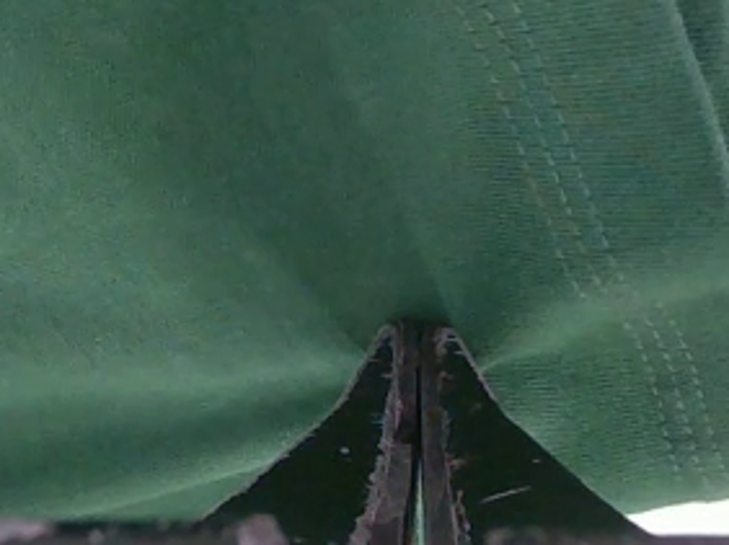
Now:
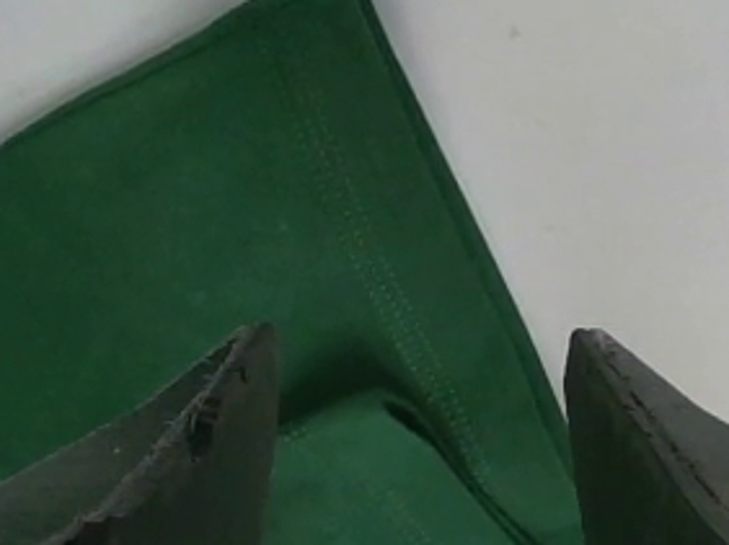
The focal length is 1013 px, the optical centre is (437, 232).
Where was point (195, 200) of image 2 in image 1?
out of view
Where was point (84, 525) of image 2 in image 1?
on the gripper
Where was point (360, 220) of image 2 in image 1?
out of view
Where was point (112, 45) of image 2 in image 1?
out of view
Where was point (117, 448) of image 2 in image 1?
on the gripper
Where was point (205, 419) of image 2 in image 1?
on the gripper
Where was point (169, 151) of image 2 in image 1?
out of view
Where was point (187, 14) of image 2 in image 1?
out of view
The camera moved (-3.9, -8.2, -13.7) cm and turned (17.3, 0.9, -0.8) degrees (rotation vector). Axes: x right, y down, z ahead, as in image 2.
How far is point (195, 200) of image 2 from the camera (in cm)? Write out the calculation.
In image 1: out of view, so can't triangulate
Depth ≈ 21.0 cm
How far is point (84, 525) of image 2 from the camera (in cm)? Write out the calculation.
In image 1: it moves with the camera, so can't triangulate
Depth ≈ 7.7 cm
